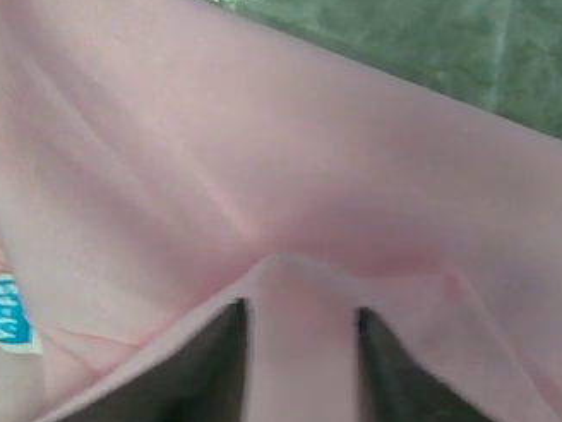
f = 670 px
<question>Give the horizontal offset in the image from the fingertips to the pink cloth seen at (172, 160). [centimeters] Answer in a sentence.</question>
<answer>The off-center distance of the pink cloth from the gripper centerline is 3.8 cm left.</answer>
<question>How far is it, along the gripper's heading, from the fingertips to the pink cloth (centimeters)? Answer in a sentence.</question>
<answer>The approach-axis offset between the TCP and the pink cloth is 5.3 cm.</answer>
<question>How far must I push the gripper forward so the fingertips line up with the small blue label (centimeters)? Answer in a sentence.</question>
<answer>Along the tool axis, the small blue label sits beyond the tool tip by 2.2 cm.</answer>
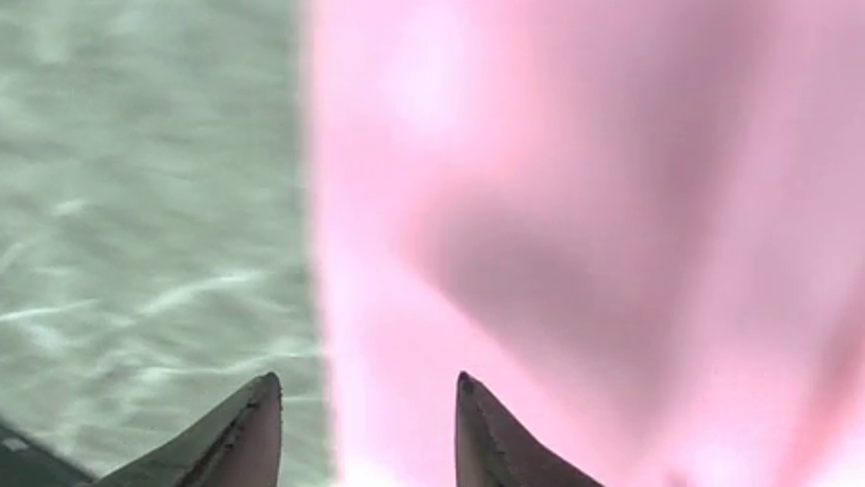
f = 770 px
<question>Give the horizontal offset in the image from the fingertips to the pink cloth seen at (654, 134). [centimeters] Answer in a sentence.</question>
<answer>The off-center distance of the pink cloth from the gripper centerline is 6.2 cm right.</answer>
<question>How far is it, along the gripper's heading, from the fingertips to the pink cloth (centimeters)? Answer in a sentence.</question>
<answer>The approach-axis offset between the TCP and the pink cloth is 5.2 cm.</answer>
